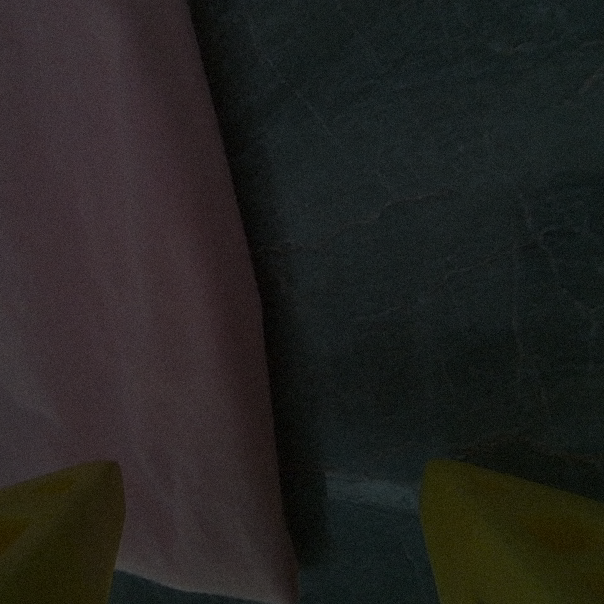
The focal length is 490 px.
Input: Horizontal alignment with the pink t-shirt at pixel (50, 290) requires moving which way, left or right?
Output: left
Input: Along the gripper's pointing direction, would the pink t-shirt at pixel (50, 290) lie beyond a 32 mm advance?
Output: Yes.
